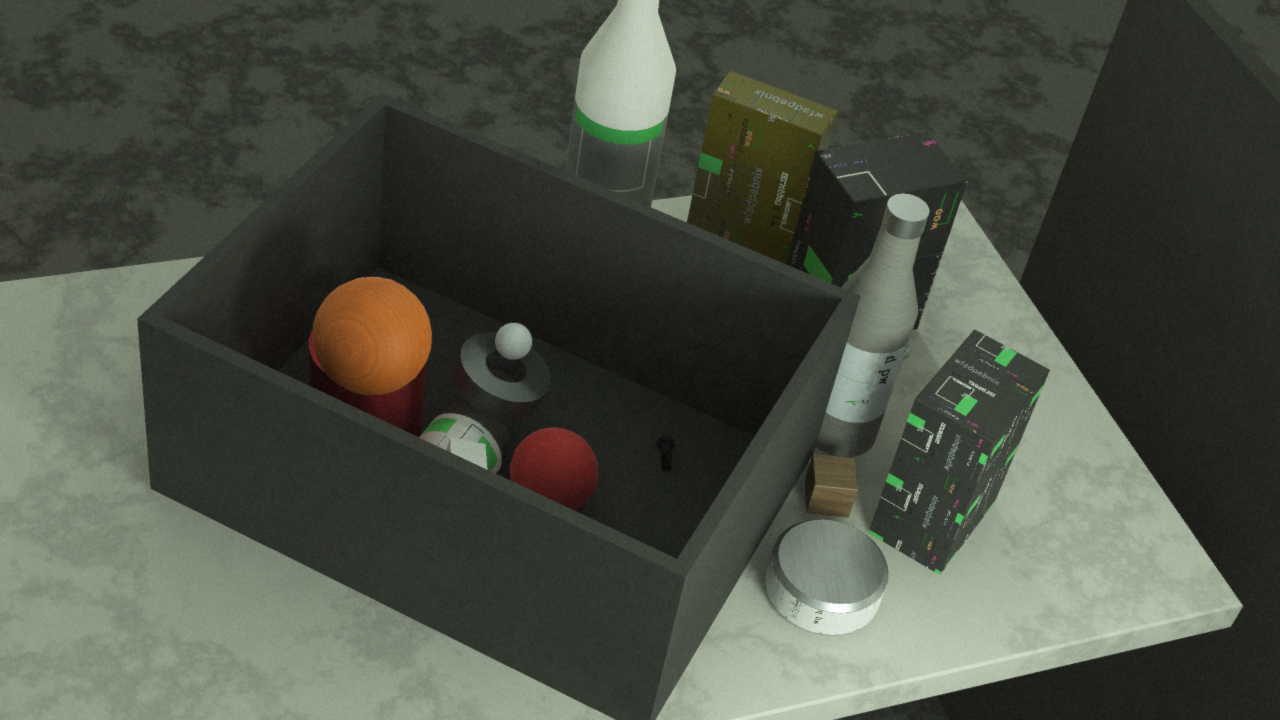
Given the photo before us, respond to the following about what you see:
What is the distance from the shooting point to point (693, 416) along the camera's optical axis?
1.433m

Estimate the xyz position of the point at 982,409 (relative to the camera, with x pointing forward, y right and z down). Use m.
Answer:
(1.273, 0.239, 0.035)

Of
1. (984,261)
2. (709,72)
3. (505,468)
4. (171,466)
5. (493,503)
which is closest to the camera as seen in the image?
(493,503)

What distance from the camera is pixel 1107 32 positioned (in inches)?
131.05

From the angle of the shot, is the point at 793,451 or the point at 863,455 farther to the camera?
the point at 863,455

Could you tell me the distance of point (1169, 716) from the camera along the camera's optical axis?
1.763m

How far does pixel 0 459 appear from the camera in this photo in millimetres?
1312

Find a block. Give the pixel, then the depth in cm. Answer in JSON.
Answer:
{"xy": [830, 485], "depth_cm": 136.0}

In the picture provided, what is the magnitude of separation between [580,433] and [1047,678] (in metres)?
0.798

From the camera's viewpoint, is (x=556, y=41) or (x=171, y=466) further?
(x=556, y=41)

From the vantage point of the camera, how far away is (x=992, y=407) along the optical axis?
1276 mm

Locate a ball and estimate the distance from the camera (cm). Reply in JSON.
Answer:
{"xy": [513, 341], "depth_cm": 133.1}

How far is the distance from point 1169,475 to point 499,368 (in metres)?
0.698

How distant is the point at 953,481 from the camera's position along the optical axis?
4.246 feet

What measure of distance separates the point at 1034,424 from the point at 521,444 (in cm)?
43.8

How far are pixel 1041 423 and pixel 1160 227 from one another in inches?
11.35

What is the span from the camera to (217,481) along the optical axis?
126.7 cm

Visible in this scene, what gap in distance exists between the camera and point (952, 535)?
4.345 feet

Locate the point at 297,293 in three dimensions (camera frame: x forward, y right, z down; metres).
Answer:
(1.381, -0.259, -0.050)
